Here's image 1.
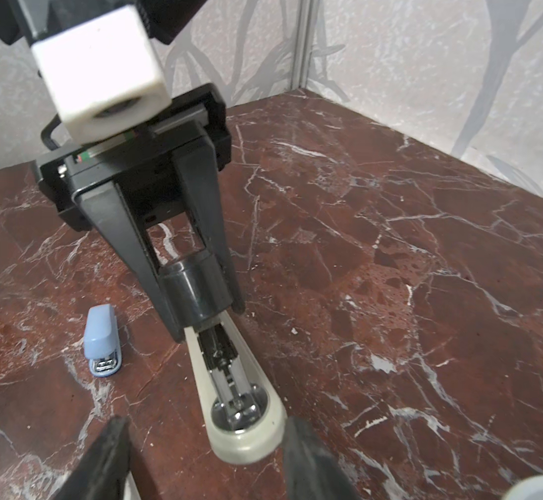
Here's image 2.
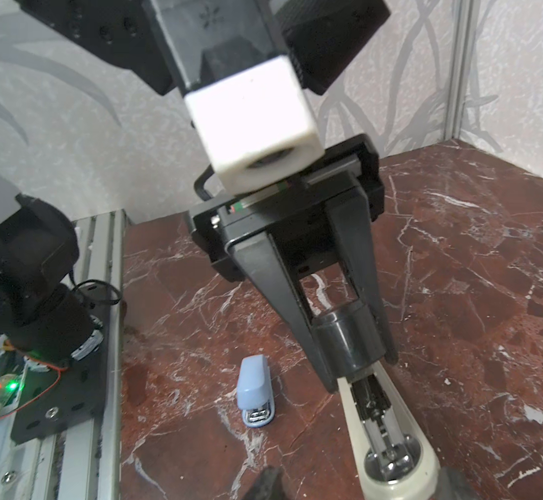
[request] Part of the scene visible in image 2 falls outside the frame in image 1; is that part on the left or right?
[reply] left
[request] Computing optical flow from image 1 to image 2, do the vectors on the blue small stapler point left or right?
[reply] right
